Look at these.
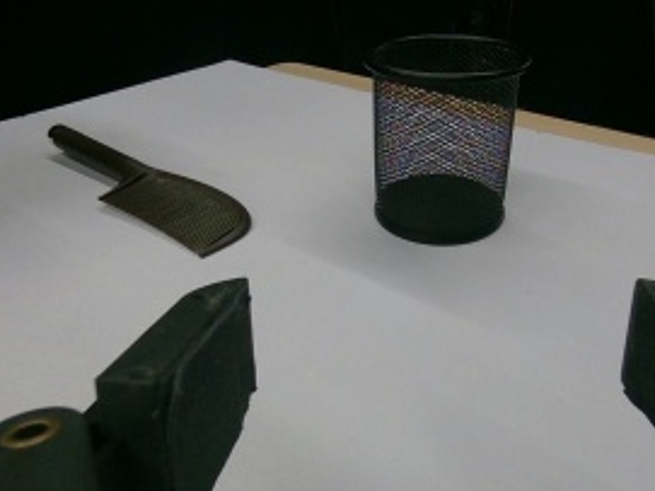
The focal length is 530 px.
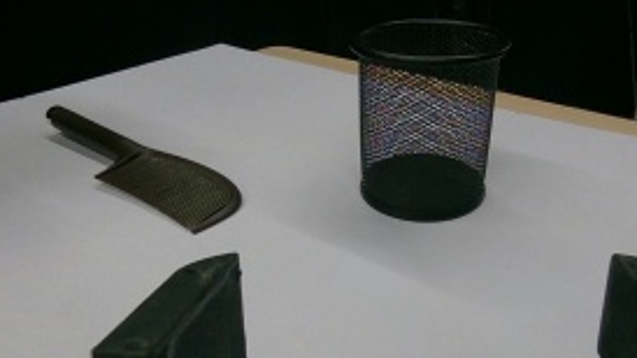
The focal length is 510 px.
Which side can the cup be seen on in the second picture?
right
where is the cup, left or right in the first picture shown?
right
